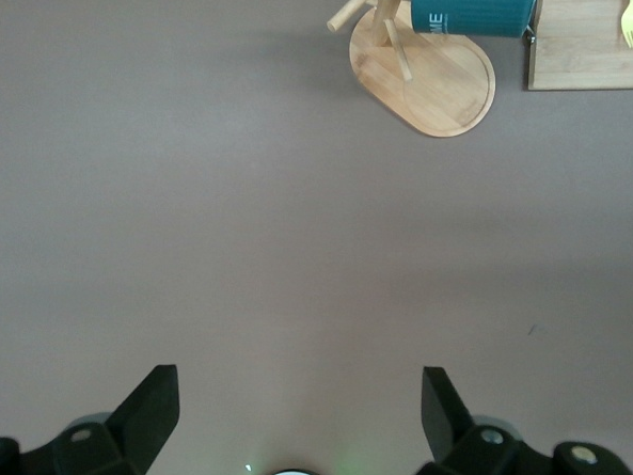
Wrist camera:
I need the actual distance from the cup near (473,4) to pixel (627,1), not the on-screen one. I need it in mm. Digits only.
353
The cup near (473,4) is how far from the camera, in mm? Digits only.
346
How far does pixel (361,96) lie from the point of view of this shot, in mm? Digits only.
593
Depth reading at pixel (251,286), in mm? Digits only.
652
quick q: pixel (110,303) under 300 millimetres from the cam? Answer yes or no.
no
I need to know if pixel (153,142) is closer than 1000 millimetres to the camera. Answer yes or no.
yes
Pixel (332,438) — depth, in mm? Digits only.
691
Let me check the distance from pixel (153,142) to pixel (110,303). I need it in mm. Digits only.
269
